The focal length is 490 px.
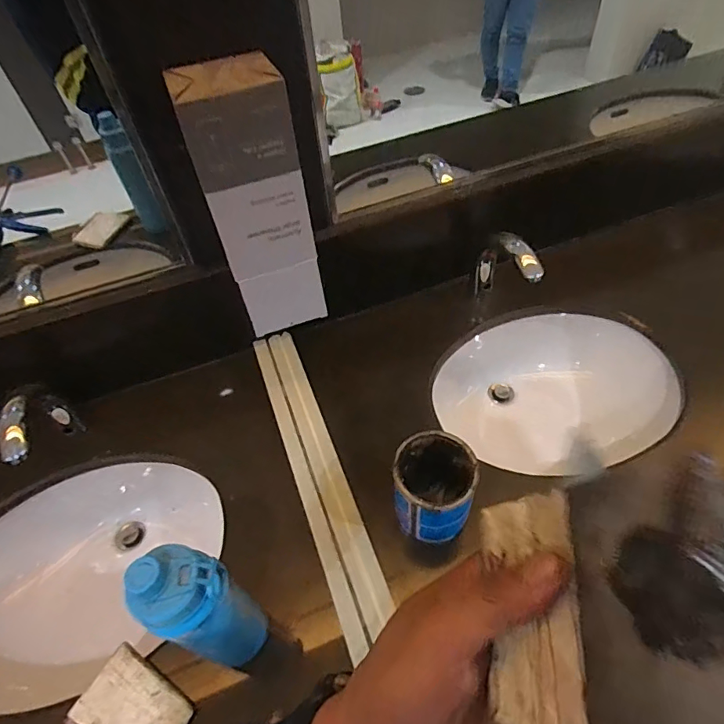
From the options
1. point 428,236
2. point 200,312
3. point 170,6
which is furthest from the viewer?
point 428,236

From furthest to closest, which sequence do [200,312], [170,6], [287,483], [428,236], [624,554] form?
1. [428,236]
2. [200,312]
3. [287,483]
4. [170,6]
5. [624,554]

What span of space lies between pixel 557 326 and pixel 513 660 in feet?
2.918

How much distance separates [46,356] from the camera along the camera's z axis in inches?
31.26

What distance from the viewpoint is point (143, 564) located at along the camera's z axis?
0.419 meters

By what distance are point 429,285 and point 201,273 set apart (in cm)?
45.8

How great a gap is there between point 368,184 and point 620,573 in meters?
1.390

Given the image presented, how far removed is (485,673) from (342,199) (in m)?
1.375

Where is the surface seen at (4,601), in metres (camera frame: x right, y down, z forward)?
(-0.582, 0.389, 0.791)

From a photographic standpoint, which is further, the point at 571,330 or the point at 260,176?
the point at 571,330

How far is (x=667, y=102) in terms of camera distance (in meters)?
1.528

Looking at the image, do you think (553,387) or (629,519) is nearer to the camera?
(629,519)

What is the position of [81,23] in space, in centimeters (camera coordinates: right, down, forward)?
(-30.2, -36.5, 52.4)

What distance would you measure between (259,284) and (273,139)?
7.84 inches

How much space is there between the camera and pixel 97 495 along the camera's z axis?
885mm

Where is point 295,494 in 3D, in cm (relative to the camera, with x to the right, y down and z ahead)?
(-10.3, 20.3, 74.5)

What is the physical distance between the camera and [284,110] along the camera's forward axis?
0.560 metres

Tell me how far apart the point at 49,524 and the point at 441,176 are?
971mm

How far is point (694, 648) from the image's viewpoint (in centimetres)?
15.0

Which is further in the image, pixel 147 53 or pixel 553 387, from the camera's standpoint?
pixel 553 387

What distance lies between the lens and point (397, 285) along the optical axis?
1.006 m

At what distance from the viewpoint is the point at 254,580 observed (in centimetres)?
67.0

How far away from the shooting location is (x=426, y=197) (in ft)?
2.986
